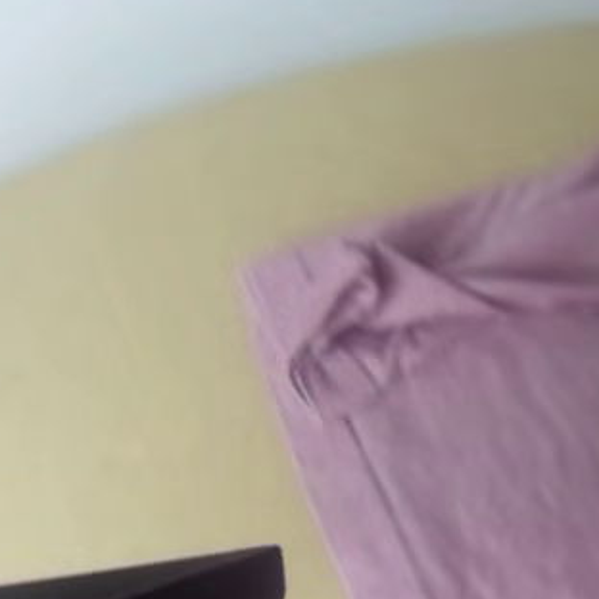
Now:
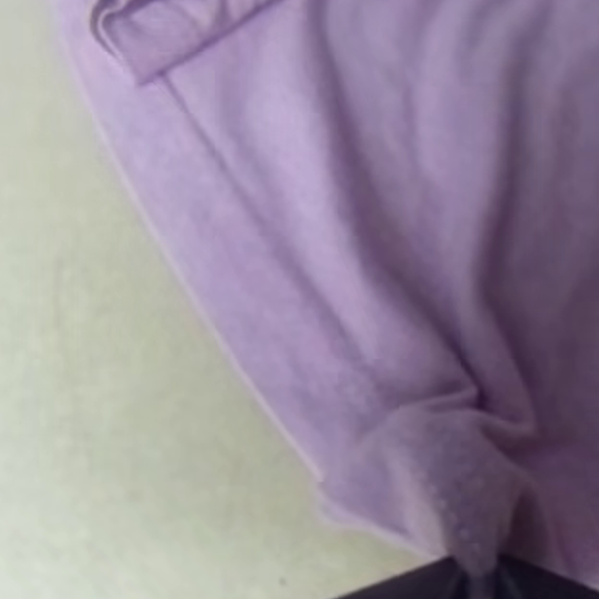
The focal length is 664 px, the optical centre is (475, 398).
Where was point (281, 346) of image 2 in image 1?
out of view
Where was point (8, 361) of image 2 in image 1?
out of view
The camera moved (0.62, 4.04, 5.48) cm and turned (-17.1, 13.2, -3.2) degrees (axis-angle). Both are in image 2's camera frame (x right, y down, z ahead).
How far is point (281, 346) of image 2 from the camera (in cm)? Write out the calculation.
In image 1: out of view, so can't triangulate
Estimated depth ≈ 14.2 cm
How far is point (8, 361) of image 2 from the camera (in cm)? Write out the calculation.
In image 1: out of view, so can't triangulate
Estimated depth ≈ 12.8 cm
